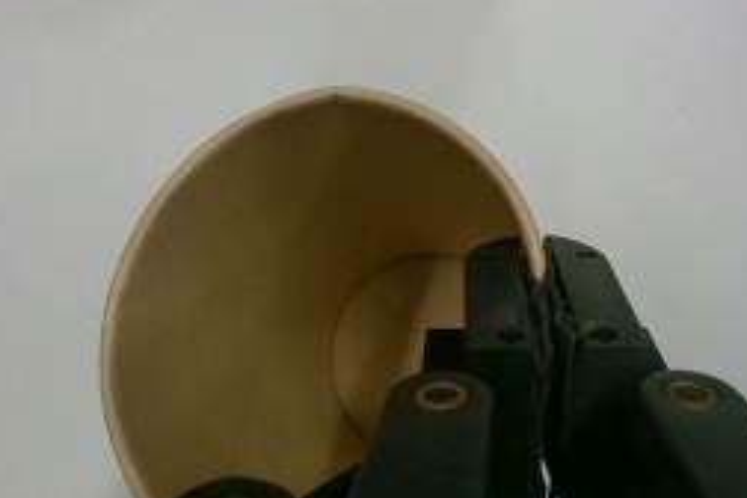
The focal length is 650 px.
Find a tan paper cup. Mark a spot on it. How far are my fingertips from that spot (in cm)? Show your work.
Where the fingertips would meet: pixel (526, 284), depth ~ 11.2 cm
Tan paper cup: pixel (286, 283), depth ~ 16.3 cm
Forward = object depth - fingertip depth = 16.3 - 11.2 = 5.1 cm
Right of the fingertips ~ -5.6 cm
Down from the fingertips ~ 0.0 cm
Distance = sqrt(forward**2 + right**2 + down**2) = sqrt(5.1**2 + (-5.6)**2 + 0.0**2) = 7.6 cm
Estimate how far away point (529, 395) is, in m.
0.08
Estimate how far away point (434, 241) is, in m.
0.18
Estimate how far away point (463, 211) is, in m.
0.15
